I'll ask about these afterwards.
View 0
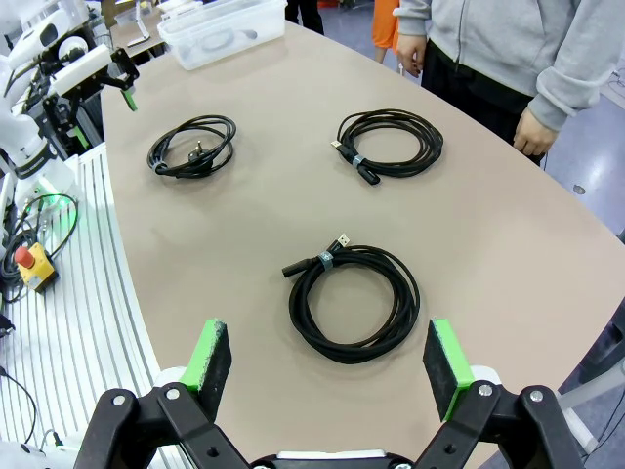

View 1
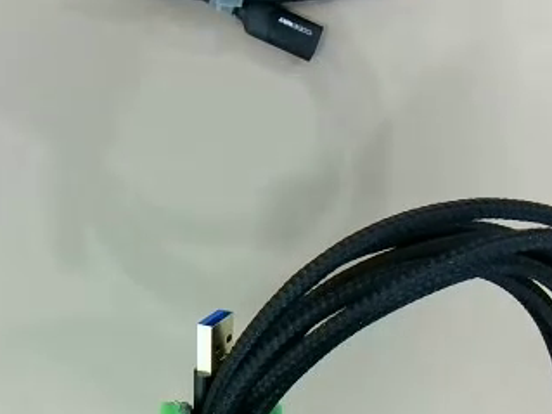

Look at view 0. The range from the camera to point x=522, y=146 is 24.1 inches.
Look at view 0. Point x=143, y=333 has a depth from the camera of 21.3 inches.
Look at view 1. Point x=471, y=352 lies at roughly 11.3 inches from the camera.
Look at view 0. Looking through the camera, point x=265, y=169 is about 20.4 inches away.
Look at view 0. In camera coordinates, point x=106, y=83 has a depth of 15.8 inches.
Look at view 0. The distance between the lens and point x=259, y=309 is 15.2 inches.
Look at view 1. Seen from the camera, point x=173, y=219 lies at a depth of 10.5 inches.
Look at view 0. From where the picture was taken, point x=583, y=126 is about 73.1 inches away.
